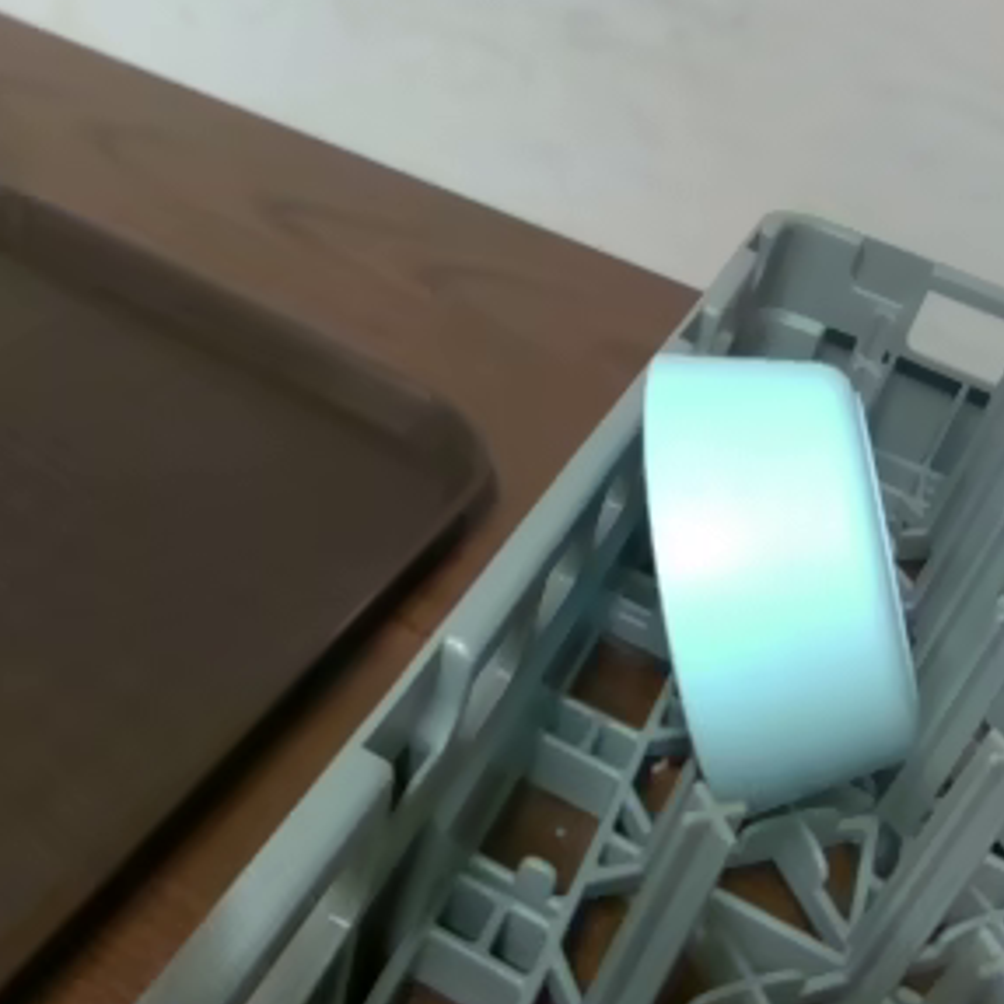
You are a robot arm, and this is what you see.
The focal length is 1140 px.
depth from camera for the white bowl at (x=771, y=550)
Give it in cm.
24.3 centimetres.
Would the white bowl at (x=771, y=550) make it through a 10 centimetres-wide passage? (yes/no)
Yes.
The white bowl at (x=771, y=550): how long? Give it in cm.
9.9 centimetres.
